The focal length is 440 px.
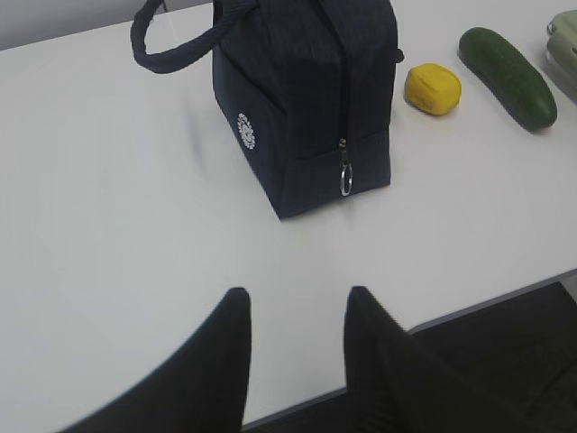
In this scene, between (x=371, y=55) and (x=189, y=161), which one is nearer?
(x=371, y=55)

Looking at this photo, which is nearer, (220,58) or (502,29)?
(220,58)

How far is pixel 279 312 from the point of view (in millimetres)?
399

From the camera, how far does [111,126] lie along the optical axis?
1.823 feet

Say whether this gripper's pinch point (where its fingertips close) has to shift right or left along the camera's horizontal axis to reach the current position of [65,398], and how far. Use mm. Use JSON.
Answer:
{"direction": "left", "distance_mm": 186}

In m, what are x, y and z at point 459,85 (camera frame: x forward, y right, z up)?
(0.512, 0.196, 0.133)

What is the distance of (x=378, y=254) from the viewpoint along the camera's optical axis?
425 mm

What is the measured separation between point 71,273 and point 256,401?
221 millimetres

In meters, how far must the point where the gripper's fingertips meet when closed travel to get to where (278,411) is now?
0.266

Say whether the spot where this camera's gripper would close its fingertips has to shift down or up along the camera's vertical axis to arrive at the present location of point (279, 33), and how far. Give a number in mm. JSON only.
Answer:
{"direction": "up", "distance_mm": 163}

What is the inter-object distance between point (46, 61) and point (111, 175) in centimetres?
26.4

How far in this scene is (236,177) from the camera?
49.3cm

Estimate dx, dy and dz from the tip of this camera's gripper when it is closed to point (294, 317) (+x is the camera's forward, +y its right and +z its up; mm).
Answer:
(275, 3, -68)

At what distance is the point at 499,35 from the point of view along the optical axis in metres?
0.554

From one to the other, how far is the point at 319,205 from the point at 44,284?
10.98 inches

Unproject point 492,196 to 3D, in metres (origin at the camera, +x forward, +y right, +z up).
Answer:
(0.455, 0.208, 0.006)

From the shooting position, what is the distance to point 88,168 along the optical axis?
1.695ft

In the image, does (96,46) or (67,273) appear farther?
(96,46)

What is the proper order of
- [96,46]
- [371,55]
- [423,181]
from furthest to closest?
[96,46] → [423,181] → [371,55]

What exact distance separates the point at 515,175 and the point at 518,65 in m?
0.143

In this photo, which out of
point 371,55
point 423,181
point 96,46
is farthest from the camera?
point 96,46

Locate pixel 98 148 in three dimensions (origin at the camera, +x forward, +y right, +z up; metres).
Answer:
(0.534, -0.227, 0.064)

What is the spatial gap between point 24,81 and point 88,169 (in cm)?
21.4

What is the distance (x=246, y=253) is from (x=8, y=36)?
21.51 inches

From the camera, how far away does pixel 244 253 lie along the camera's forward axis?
1.432 ft

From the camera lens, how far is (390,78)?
37.2 cm

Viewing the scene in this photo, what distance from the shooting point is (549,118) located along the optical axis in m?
0.485
